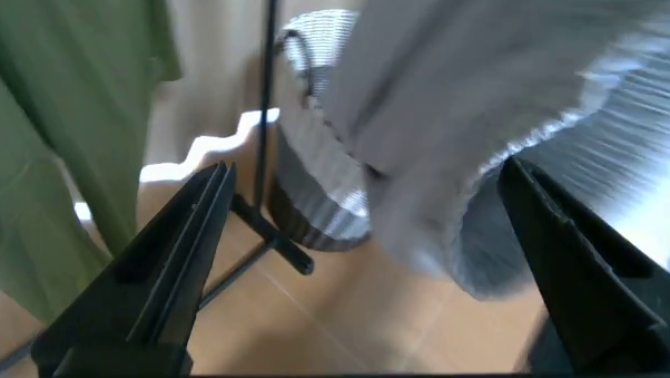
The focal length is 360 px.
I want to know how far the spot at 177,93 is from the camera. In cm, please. 76.9cm
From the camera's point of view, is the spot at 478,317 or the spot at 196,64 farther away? the spot at 478,317
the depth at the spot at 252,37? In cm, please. 81.9cm
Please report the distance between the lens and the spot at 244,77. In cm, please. 87.6cm
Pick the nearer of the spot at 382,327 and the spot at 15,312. the spot at 15,312
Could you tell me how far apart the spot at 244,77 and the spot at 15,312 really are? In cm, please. 67.1cm
